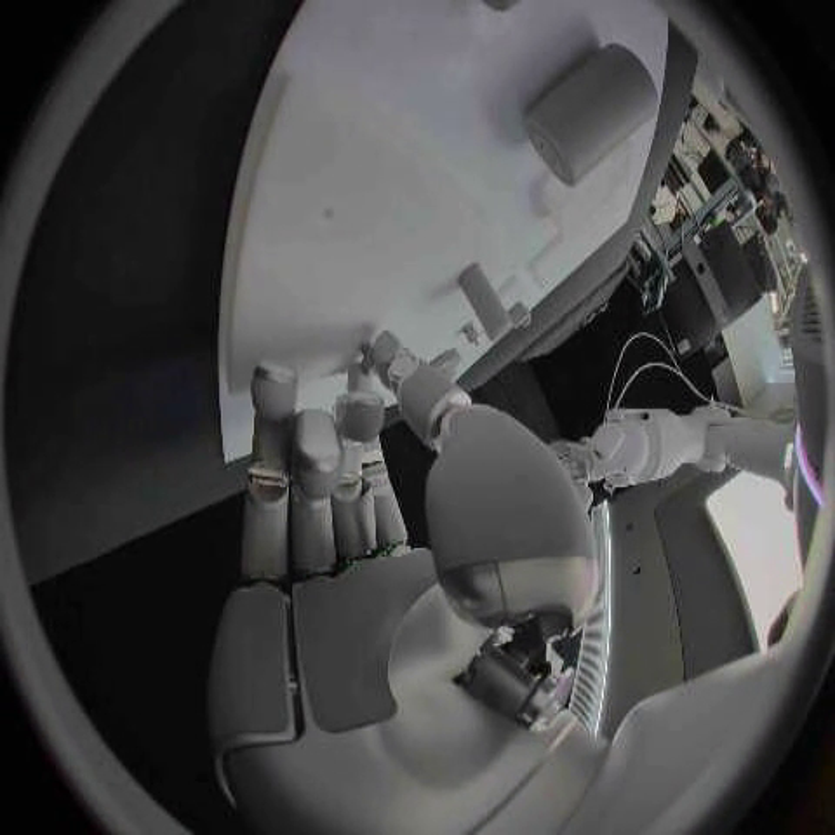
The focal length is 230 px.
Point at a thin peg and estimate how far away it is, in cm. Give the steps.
Location: (479, 289)
Edges: (465, 268), (502, 333)
Size in the image = sqrt((502 - 465)^2 + (333 - 268)^2) = 75 px
Actual size ≈ 3.8 cm
Depth = focal length * actual size / size in the image = 230 * 3.8 / 75 = 11.7 cm
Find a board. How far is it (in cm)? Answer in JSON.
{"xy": [383, 174], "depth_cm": 6.0}
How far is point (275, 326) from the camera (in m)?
0.083
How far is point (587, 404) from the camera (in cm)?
277.5
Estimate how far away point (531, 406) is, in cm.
251.2
